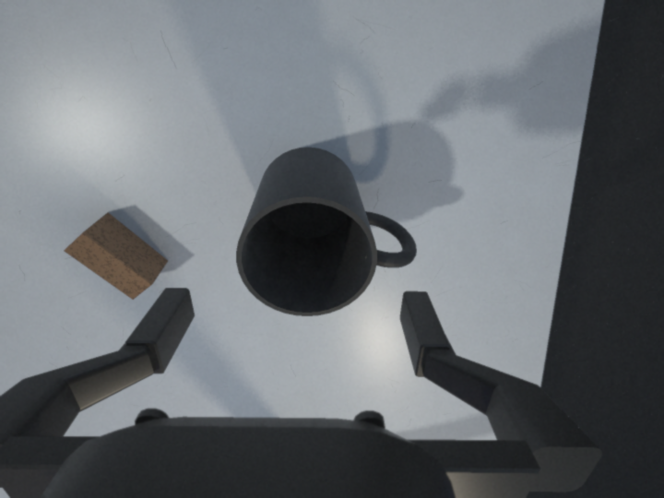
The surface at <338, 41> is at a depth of 8.9 inches.
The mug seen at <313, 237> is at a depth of 11.7 inches.
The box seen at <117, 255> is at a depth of 10.3 inches.
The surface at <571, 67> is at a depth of 9.5 inches.
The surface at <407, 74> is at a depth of 9.4 inches.
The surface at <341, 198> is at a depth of 7.3 inches.
